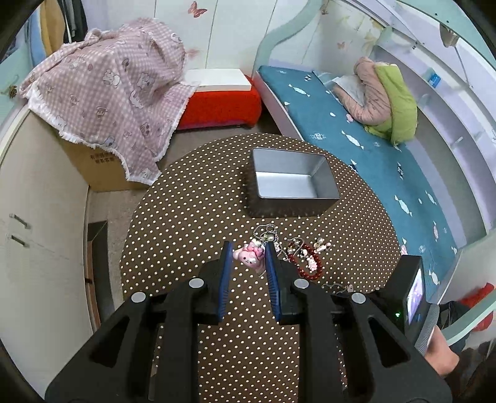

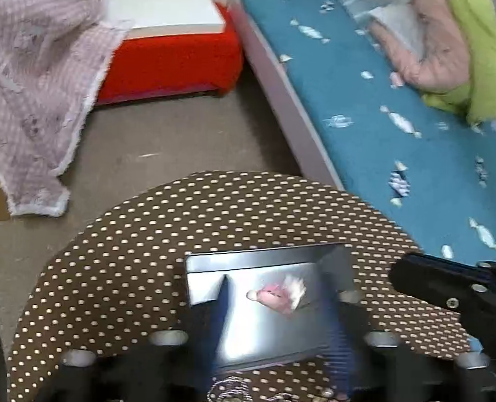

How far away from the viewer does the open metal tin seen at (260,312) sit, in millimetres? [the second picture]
225 millimeters
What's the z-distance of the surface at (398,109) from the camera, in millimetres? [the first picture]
879 millimeters
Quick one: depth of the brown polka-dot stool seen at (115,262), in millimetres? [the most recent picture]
277 millimeters
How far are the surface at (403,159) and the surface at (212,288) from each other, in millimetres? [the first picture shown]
1635 millimeters
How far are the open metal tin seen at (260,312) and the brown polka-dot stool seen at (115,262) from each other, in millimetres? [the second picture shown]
151 millimeters
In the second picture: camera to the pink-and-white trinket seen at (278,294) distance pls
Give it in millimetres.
236 millimeters
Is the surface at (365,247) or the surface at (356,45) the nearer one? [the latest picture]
the surface at (365,247)
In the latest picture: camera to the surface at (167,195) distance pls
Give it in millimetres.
323 millimeters
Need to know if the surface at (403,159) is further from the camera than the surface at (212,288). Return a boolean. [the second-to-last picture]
true
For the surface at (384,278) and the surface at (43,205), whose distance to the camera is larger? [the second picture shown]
the surface at (43,205)
